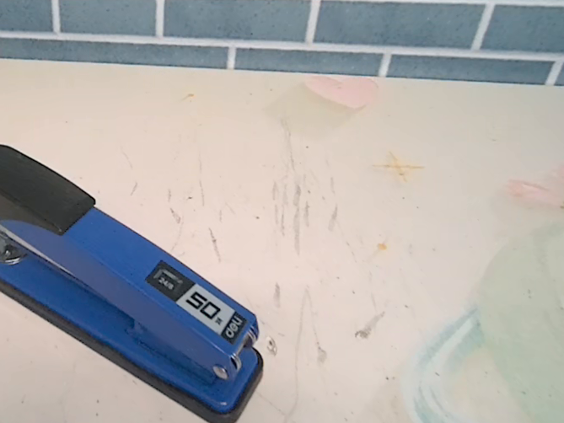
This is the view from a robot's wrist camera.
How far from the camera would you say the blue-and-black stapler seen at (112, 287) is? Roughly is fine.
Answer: approx. 23 cm
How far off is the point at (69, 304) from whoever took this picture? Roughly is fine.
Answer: approx. 25 cm
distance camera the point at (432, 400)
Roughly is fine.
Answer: approx. 27 cm
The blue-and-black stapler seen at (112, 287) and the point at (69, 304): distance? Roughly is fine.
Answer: approx. 3 cm
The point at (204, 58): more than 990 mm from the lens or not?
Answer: no
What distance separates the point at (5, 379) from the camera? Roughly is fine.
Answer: approx. 23 cm
